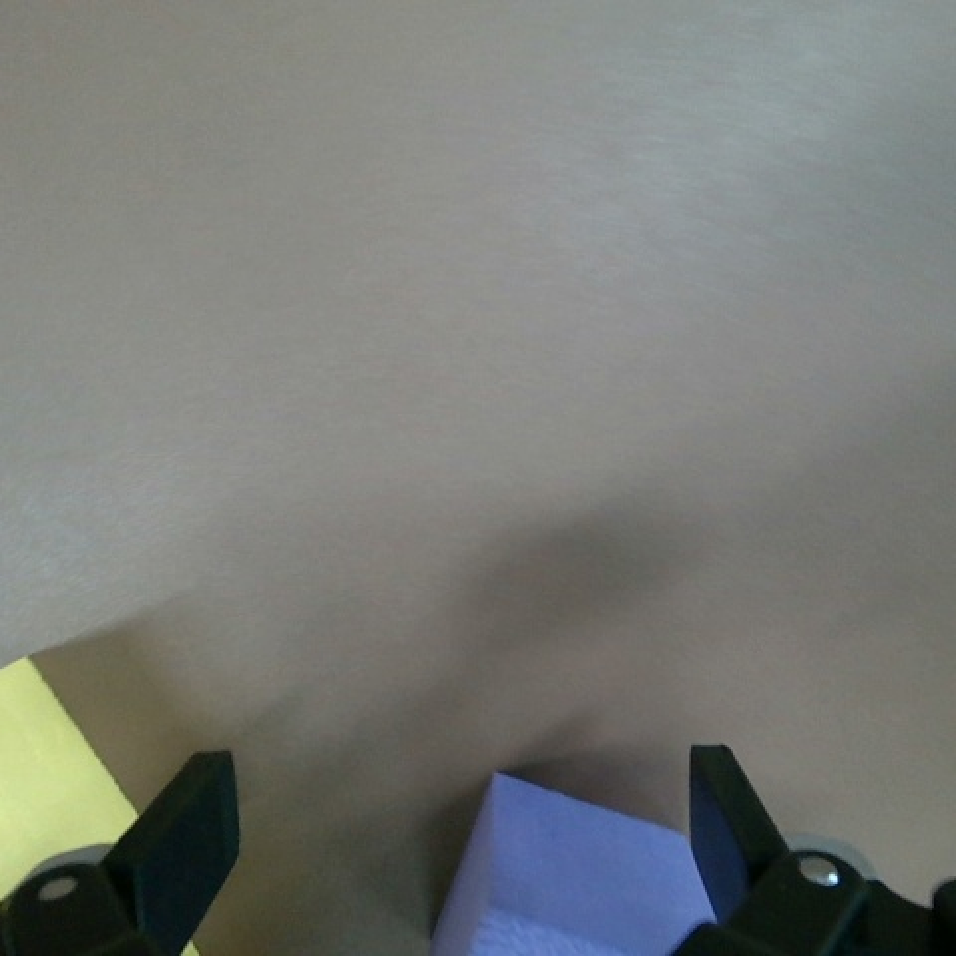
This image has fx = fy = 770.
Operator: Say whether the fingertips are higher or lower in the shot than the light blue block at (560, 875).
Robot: Higher
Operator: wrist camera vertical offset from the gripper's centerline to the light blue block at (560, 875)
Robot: 1.5 inches down
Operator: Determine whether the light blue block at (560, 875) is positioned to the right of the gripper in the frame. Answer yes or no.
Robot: Yes
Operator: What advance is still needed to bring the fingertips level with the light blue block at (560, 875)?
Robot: 0.8 inches
